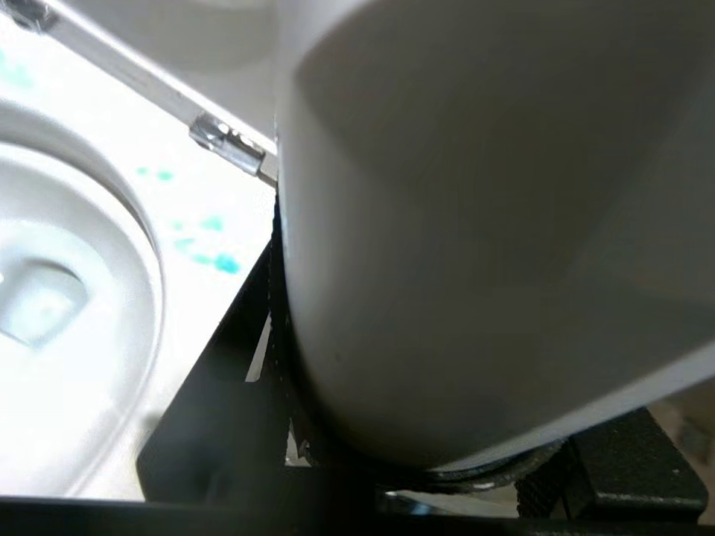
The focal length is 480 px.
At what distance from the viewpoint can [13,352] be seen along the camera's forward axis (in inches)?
16.59

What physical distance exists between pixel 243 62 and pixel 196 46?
32mm

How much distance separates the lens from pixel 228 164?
14.50 inches

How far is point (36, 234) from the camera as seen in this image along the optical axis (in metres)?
0.426

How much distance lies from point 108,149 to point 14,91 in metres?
0.075

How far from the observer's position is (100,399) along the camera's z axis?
40.6 cm

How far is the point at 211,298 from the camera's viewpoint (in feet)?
1.150

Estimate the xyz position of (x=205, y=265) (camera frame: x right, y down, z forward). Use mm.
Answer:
(-113, -2, 352)

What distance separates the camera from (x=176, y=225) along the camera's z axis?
0.352m

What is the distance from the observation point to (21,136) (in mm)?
365

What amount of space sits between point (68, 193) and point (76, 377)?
161 millimetres

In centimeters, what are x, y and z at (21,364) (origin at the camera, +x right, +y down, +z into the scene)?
(-30.3, 8.7, 42.1)

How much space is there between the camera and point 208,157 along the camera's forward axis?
365mm

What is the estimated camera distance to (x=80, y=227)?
41.7 centimetres

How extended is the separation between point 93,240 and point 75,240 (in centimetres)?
2.2

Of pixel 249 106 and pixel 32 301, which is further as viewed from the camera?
pixel 32 301

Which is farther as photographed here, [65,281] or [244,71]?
[65,281]

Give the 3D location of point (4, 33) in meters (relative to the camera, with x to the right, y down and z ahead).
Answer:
(-0.255, -0.170, 0.339)

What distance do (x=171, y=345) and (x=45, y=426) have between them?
0.550ft

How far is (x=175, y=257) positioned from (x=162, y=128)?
0.327 feet

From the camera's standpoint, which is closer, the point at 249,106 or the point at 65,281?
the point at 249,106
